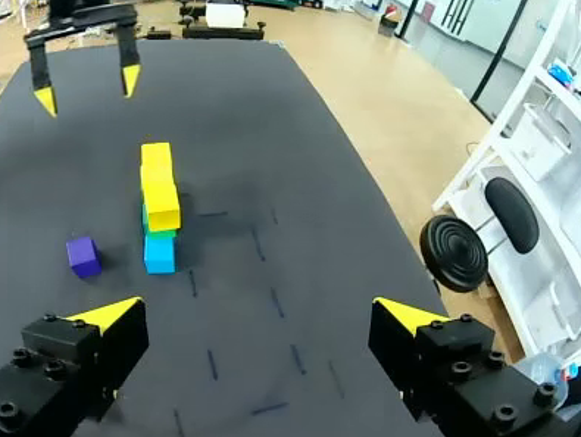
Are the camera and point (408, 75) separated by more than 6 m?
No.
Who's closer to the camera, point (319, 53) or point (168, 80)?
Point (168, 80).
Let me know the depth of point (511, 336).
About 1.20 m.
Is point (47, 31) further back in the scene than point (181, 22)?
No.
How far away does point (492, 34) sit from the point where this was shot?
About 2.56 m.
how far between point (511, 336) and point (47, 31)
About 1.89 m.
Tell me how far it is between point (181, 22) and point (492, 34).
About 3.41 m.
